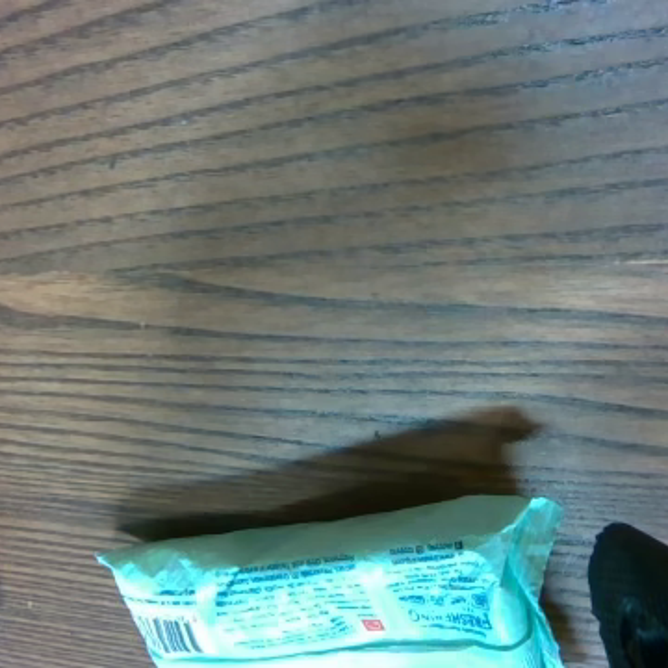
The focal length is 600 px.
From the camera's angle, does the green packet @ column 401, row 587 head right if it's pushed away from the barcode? Yes
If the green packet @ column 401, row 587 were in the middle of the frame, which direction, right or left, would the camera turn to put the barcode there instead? Left
